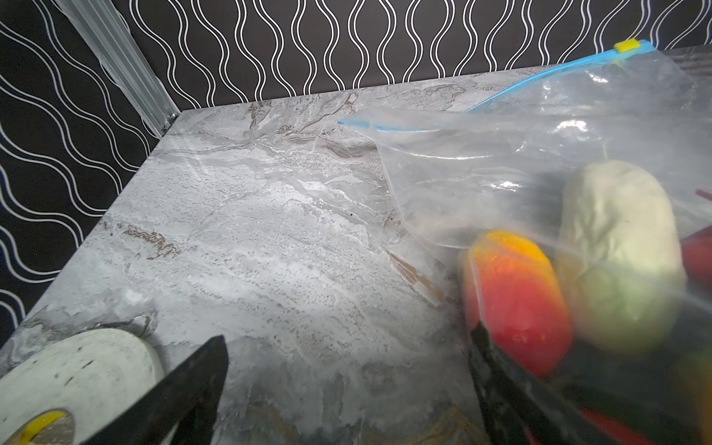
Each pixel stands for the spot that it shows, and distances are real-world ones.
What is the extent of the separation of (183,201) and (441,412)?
0.27m

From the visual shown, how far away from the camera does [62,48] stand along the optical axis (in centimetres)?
29.1

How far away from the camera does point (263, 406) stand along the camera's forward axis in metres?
0.14

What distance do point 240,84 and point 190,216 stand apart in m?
0.26

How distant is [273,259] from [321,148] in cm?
13.7

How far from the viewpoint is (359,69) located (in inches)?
15.60

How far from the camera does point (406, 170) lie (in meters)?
0.25

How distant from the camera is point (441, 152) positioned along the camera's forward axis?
25.8 cm

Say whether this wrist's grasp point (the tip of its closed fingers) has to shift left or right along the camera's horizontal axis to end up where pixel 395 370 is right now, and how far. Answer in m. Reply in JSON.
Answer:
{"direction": "right", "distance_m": 0.027}

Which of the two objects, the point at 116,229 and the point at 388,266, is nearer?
the point at 388,266

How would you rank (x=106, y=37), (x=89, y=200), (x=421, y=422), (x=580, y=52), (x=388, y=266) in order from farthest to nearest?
(x=580, y=52) → (x=106, y=37) → (x=89, y=200) → (x=388, y=266) → (x=421, y=422)

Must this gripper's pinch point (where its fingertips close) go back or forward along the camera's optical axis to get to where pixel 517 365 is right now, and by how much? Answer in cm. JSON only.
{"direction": "back", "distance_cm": 2.0}

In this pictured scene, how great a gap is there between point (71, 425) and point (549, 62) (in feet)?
2.08

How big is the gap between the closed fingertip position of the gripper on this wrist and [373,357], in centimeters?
6.3

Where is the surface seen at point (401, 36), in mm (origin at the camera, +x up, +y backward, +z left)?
(238, -370, -76)

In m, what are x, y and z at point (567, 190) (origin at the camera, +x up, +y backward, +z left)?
(0.011, -0.168, -0.148)

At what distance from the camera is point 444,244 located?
0.19 meters

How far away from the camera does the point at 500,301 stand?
12.2 centimetres

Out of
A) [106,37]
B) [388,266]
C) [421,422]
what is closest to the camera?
[421,422]

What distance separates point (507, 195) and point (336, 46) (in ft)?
1.02

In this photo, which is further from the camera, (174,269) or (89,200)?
(89,200)

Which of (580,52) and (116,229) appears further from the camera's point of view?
(580,52)

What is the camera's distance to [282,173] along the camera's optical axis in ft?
0.86

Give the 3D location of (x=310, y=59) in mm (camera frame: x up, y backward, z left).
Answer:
(214, -385, 61)

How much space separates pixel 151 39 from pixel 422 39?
0.39 m

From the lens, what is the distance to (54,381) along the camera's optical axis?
14.6cm

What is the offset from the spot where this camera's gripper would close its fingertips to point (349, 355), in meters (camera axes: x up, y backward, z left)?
(-0.031, -0.054, 0.000)
